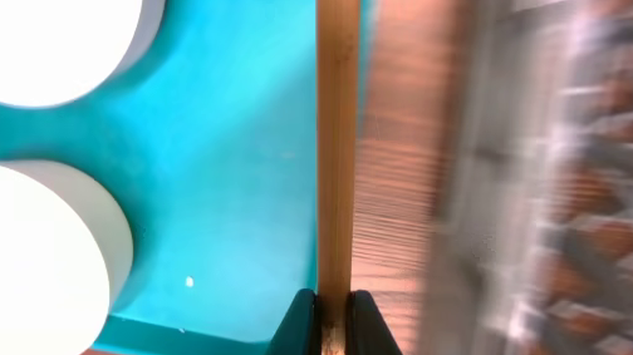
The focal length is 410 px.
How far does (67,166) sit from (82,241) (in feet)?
0.192

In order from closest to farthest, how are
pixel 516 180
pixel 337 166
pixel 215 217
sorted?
pixel 337 166 → pixel 516 180 → pixel 215 217

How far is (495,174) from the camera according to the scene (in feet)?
0.717

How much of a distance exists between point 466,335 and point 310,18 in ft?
0.686

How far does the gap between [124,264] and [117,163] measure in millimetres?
59

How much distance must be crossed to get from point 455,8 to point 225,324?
23.2 centimetres

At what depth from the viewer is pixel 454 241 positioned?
23.5 cm

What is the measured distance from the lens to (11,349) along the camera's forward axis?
0.238m

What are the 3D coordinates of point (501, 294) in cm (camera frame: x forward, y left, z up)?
(23.9, -11.0, -6.9)

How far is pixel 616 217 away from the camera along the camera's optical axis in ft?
0.702

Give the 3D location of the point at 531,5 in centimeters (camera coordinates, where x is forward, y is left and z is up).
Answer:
(19.0, -10.5, 8.4)

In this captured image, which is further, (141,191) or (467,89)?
(141,191)

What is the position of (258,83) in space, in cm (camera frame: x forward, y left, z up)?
(22.0, 3.1, 5.1)

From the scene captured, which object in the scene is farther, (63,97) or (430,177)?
(430,177)

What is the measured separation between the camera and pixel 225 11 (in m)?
0.211

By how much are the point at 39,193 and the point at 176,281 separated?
0.312 ft

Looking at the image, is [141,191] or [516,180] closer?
[516,180]

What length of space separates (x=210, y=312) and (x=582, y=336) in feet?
0.750

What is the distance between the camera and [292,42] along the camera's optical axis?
21.1cm

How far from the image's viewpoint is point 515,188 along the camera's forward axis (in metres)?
0.219

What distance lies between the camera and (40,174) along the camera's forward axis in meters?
0.216

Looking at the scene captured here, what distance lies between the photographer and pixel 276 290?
10.12 inches

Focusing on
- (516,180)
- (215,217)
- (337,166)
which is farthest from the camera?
(215,217)
